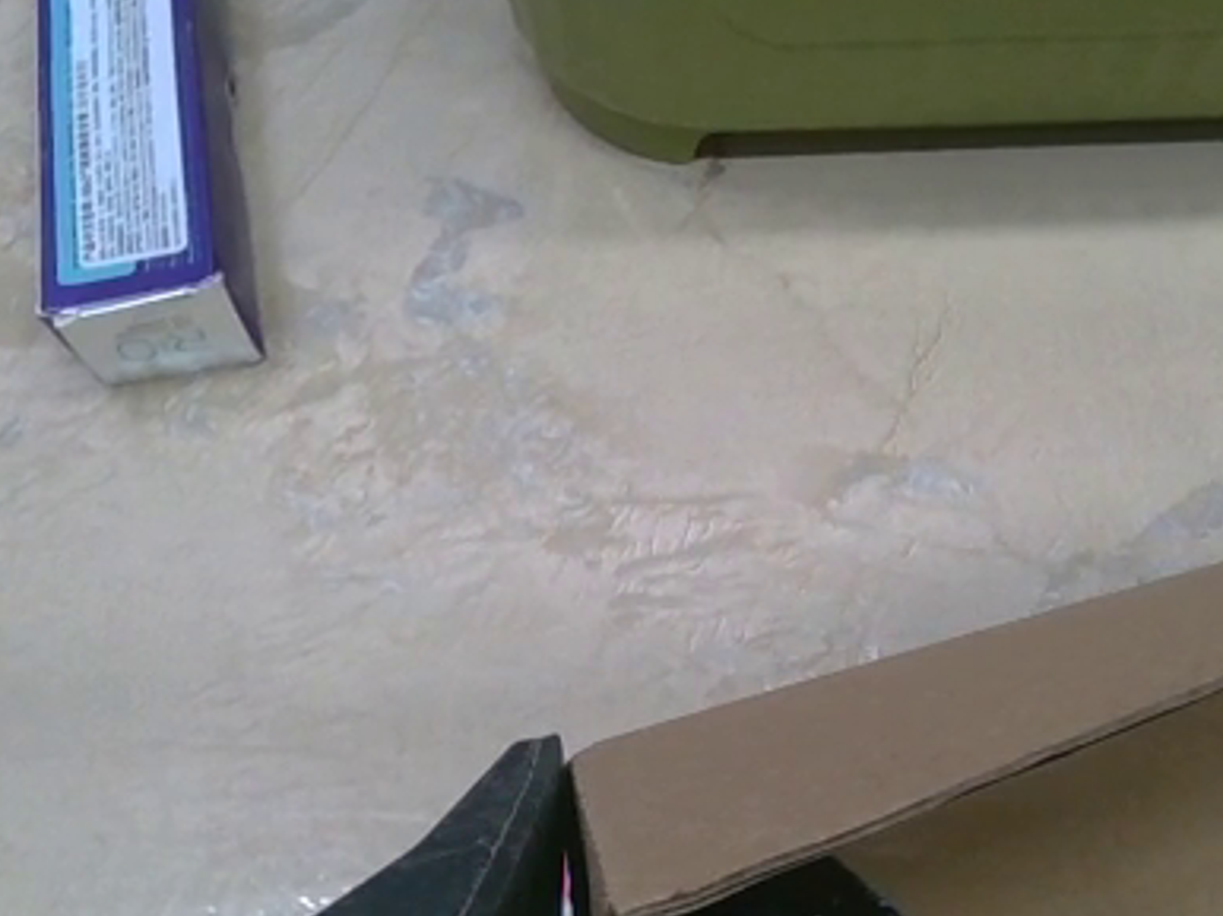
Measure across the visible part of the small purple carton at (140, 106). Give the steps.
Real size ≈ 5.2 cm
Edges: (42, 118), (228, 97)
Apparent size = √((228 − 42)² + (118 − 97)²) = 187 px
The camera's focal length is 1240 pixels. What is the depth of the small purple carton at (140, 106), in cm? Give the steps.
Depth = focal length × real size ÷ apparent size = 1240 × 5.2 ÷ 187 = 34.5 cm
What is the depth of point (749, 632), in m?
0.341
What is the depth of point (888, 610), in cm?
34.5
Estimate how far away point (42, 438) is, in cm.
35.7
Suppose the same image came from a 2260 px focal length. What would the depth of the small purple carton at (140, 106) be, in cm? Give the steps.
Depth = focal length × real size ÷ apparent size = 2260 × 5.2 ÷ 187 = 62.8 cm
